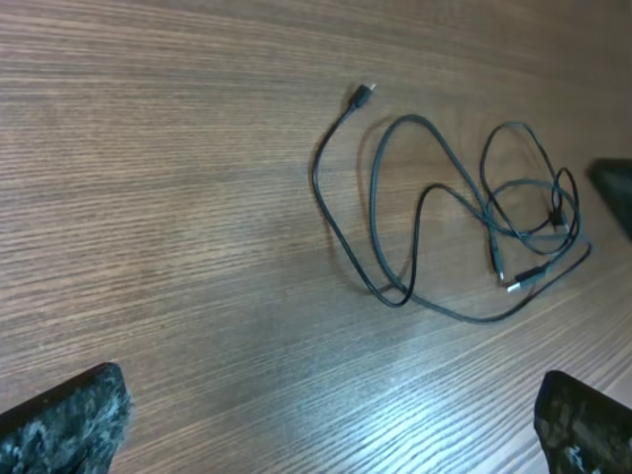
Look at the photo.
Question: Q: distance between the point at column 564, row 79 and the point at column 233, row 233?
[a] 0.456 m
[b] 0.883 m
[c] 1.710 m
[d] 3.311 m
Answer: a

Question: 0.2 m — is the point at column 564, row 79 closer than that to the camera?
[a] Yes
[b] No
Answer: b

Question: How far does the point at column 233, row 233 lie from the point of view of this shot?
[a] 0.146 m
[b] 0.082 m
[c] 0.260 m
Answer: c

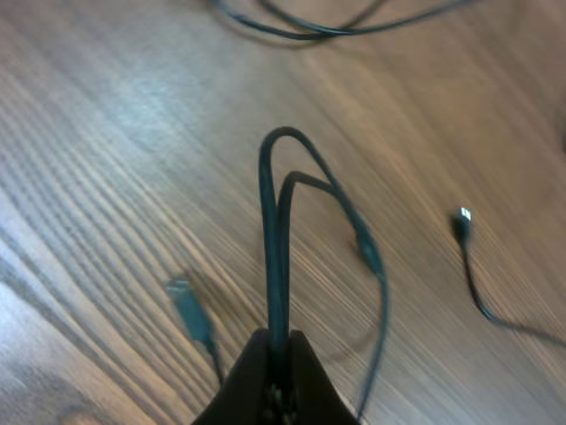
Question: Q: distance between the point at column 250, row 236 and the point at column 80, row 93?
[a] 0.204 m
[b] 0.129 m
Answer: b

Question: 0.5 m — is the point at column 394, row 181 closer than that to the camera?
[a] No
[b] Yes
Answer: b

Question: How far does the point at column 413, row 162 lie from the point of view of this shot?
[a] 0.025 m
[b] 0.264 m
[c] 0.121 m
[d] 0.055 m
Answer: b

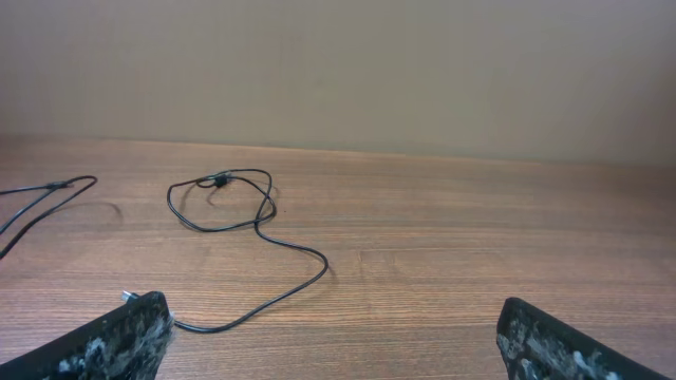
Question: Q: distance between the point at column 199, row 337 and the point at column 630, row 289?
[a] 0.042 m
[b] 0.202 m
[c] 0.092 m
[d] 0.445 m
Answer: d

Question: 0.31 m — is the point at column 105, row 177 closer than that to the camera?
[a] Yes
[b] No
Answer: b

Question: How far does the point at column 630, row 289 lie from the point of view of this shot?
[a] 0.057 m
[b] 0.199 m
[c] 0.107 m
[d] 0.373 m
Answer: d

